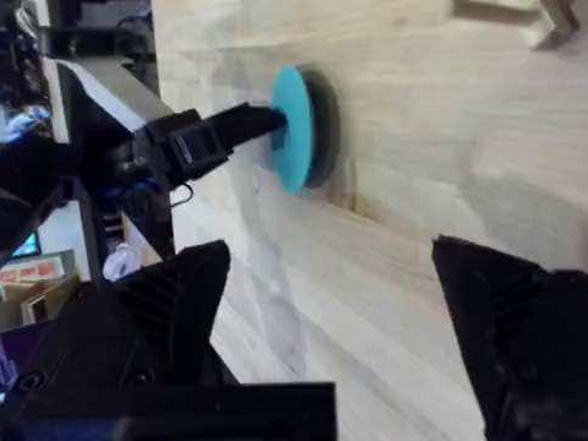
Comparing point (294, 115) with point (548, 67), the nearer to the camera is point (548, 67).
Point (177, 174) and the teal plate at (289, 128) are 11.7 centimetres apart.
Seen from the camera, of point (4, 321) and the teal plate at (289, 128) the further one is point (4, 321).
The distance between the lens and point (410, 108) is 29.6 centimetres.
The camera's distance to point (410, 409) comes out to 35.2 centimetres.
